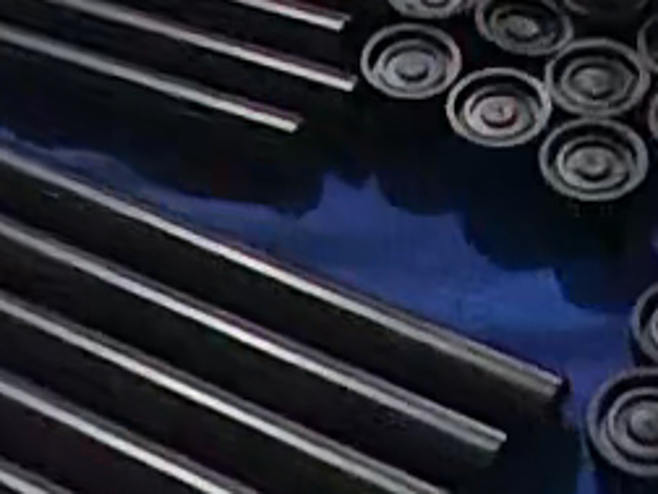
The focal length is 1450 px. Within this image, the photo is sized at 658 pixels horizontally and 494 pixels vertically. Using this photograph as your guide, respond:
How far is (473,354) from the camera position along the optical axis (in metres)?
0.444

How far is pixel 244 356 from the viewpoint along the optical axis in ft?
1.485

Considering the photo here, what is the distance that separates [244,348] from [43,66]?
152 millimetres

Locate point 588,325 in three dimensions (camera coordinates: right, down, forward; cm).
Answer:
(8.3, 2.5, 45.9)

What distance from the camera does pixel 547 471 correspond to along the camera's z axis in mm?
417

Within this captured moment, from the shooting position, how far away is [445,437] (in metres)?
0.428

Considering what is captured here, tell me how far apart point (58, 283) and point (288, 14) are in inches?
5.33

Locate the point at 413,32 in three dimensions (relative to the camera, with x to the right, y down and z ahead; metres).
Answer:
(0.030, -0.075, 0.512)

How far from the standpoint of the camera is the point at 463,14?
51.4 cm

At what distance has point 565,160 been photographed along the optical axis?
475 mm

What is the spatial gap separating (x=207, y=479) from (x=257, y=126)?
137 millimetres

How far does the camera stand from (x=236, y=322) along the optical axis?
1.505 feet

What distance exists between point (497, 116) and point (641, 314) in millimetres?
90

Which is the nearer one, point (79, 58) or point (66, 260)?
point (66, 260)

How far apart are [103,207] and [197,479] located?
0.108 m

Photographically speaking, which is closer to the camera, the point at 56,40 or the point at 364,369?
the point at 364,369

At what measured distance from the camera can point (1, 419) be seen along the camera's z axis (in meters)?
0.448

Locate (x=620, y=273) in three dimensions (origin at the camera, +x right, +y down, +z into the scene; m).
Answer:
(0.094, 0.008, 0.464)

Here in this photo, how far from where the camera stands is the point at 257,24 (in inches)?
21.26

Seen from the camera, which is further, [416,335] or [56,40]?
[56,40]

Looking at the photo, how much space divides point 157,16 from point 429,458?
0.685ft
